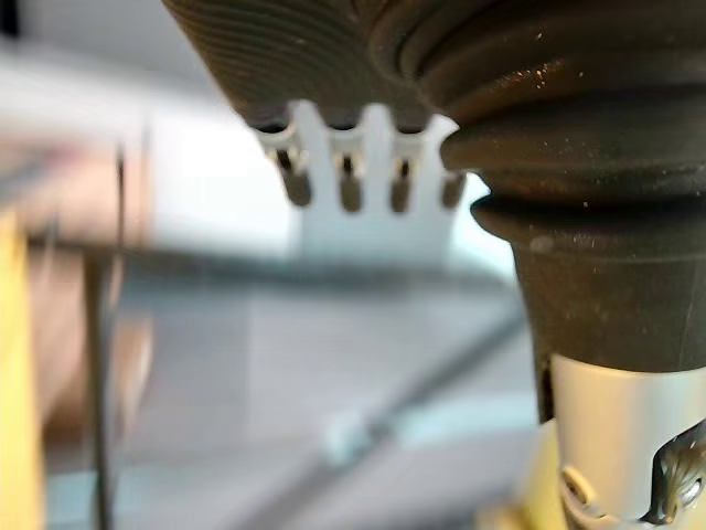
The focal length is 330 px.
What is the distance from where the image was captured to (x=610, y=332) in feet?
0.210

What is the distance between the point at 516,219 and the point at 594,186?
0.046 feet

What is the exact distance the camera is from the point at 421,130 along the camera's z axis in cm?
11.7

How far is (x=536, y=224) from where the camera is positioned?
63 mm

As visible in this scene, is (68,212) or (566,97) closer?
(566,97)

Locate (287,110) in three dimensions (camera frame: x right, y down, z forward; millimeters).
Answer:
(-23, -50, 101)

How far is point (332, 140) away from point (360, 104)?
64 millimetres

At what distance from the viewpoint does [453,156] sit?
73 mm

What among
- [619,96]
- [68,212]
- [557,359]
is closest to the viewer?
[619,96]

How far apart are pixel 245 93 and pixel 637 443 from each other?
4.75 inches

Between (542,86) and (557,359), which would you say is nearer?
(542,86)

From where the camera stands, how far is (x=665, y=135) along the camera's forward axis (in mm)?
46

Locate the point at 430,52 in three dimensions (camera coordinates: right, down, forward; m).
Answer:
(0.012, -0.040, 0.061)

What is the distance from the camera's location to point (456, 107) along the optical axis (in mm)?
65

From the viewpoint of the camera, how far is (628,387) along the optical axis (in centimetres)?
6.7

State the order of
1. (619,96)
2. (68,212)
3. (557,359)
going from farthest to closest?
1. (68,212)
2. (557,359)
3. (619,96)

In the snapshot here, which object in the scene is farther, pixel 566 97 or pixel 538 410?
pixel 538 410

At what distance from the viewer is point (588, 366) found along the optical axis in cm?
7.0

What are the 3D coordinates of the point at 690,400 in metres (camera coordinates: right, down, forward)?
(0.063, 0.024, 0.065)

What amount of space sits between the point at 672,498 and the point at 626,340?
0.044 m

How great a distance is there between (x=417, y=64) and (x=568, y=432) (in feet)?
0.285

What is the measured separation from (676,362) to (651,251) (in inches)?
0.98

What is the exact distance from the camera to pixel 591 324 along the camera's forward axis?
0.065m
